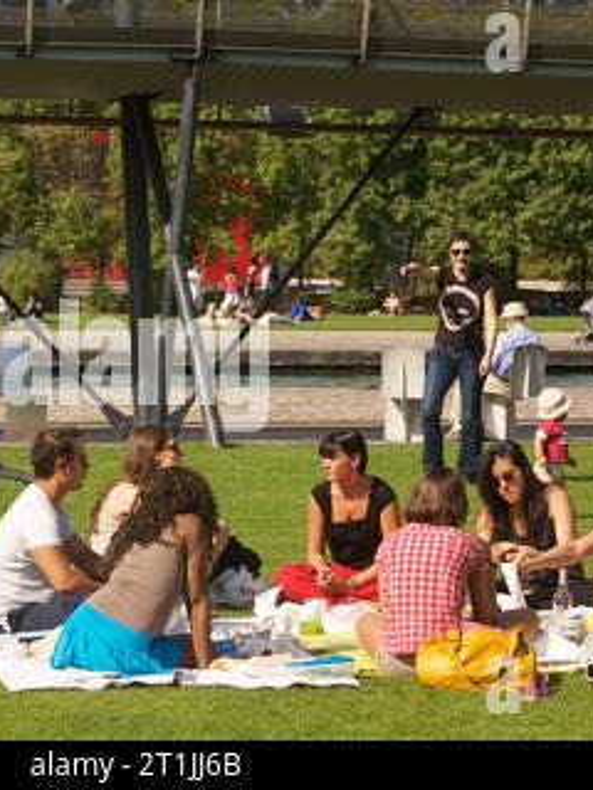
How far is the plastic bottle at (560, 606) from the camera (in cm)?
1325.0
